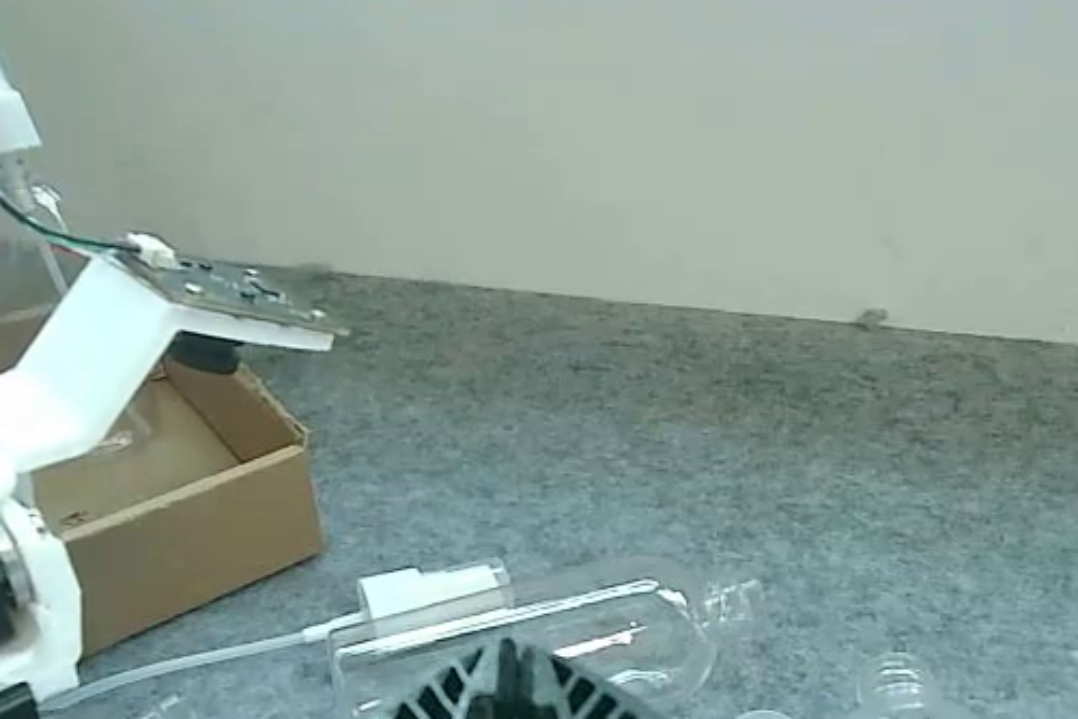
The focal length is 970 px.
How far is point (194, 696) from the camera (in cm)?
26.5
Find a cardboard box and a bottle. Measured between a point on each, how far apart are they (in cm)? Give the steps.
Cardboard box: at (177, 519), depth ≈ 27.1 cm
Bottle: at (644, 625), depth ≈ 28.5 cm
Offset in the image plane ≈ 13.5 cm
Depth offset = 28.5 - 27.1 = 1.4 cm
Total distance = √(offset in the image plane² + depth offset²) = √(13.5² + 1.4²) = 13.6 cm
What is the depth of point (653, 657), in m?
0.275
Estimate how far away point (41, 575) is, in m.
0.163
